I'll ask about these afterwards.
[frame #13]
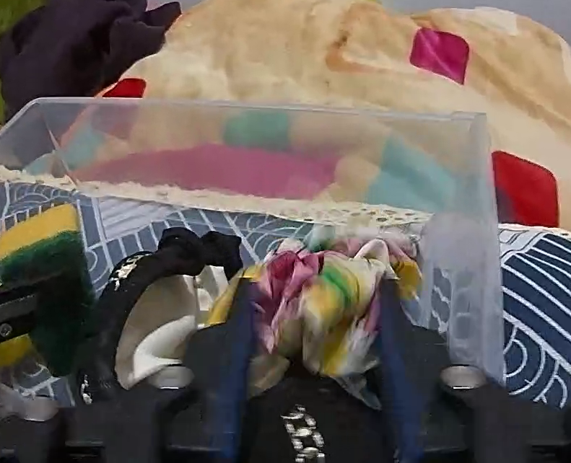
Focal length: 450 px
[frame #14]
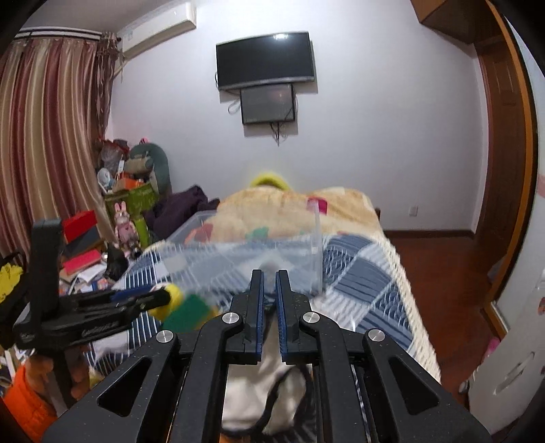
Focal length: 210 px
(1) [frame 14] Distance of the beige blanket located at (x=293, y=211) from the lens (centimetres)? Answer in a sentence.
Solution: The estimated depth of the beige blanket located at (x=293, y=211) from the camera is 40.0 cm.
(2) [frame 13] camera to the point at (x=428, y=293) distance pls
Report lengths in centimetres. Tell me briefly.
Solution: The point at (x=428, y=293) is at a depth of 20.3 cm.
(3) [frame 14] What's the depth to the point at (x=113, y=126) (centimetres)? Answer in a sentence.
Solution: The picture puts the point at (x=113, y=126) at a depth of 164.4 cm.
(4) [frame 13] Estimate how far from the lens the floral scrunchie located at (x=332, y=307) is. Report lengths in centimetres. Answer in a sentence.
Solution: The camera is separated from the floral scrunchie located at (x=332, y=307) by 10.5 cm.
